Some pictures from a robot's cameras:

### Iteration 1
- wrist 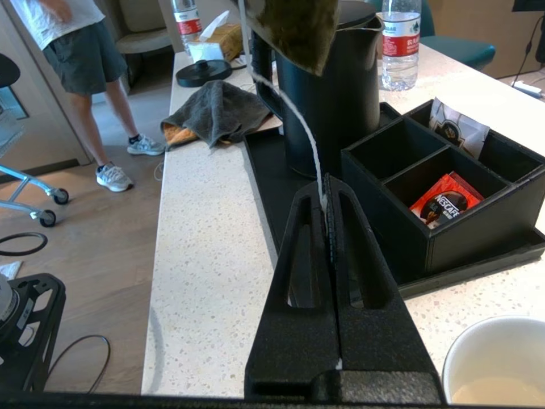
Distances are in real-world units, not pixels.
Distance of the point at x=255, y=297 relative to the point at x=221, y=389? They're about 0.092m apart.

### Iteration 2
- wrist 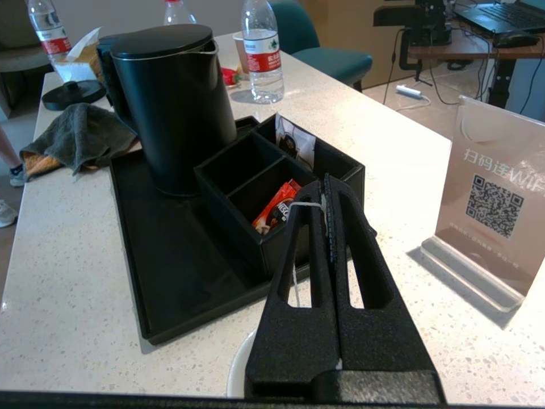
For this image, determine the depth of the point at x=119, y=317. I'd say 0.369m.
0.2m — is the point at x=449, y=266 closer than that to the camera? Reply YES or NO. NO
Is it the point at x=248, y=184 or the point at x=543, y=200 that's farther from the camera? The point at x=248, y=184, by depth.
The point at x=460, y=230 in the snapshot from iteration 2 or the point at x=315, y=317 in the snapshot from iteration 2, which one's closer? The point at x=315, y=317 in the snapshot from iteration 2 is nearer.
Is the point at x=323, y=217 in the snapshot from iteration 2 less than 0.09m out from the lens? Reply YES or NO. NO
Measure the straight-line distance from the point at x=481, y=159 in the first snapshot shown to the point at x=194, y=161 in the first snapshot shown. Roughly 0.421m.
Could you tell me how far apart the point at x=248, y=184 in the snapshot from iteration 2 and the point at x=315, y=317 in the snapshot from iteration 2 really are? About 0.315m.
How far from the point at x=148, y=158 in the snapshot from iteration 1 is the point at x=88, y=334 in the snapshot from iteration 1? Estimated: 1.413m.
